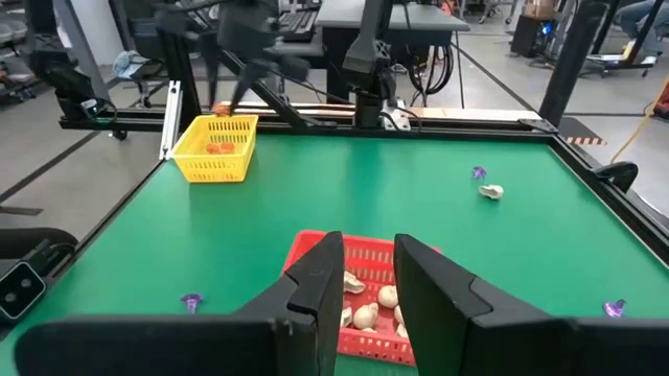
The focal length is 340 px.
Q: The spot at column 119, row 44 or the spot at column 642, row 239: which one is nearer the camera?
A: the spot at column 642, row 239
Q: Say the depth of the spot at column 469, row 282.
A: 69 mm
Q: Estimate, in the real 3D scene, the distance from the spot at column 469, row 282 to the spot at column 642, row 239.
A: 537 mm
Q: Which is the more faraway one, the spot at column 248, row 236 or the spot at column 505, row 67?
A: the spot at column 505, row 67
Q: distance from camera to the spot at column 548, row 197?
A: 529 mm
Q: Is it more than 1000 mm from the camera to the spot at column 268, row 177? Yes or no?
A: no
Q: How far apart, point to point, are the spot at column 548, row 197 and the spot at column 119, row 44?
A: 2905 mm
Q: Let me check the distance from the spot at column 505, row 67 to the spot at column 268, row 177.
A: 4035 mm
